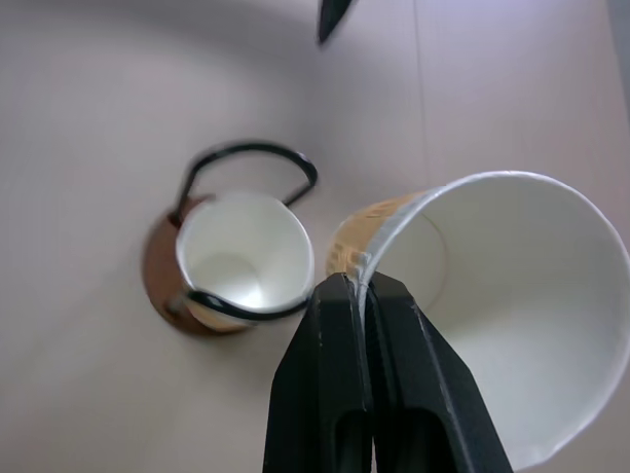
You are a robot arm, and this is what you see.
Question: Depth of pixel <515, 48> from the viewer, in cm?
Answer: 54.0

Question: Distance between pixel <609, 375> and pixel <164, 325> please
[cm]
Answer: 25.5

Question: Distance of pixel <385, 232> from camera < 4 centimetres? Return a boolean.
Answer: False

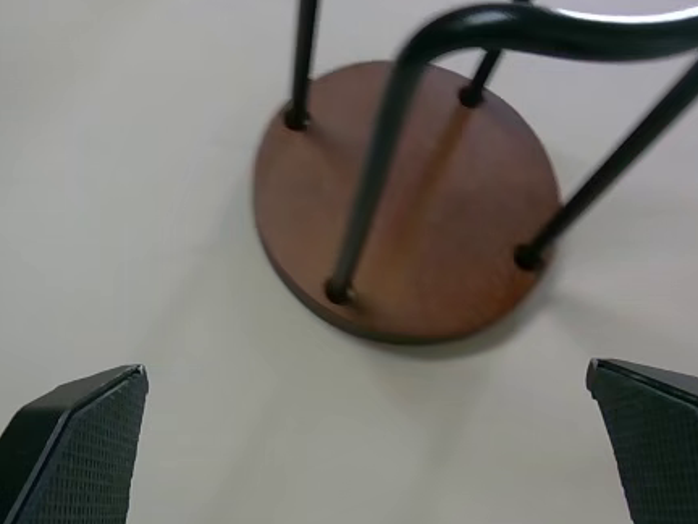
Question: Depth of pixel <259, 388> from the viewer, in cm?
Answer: 18.2

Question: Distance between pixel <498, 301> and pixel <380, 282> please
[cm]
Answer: 3.7

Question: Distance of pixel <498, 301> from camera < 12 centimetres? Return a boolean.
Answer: False

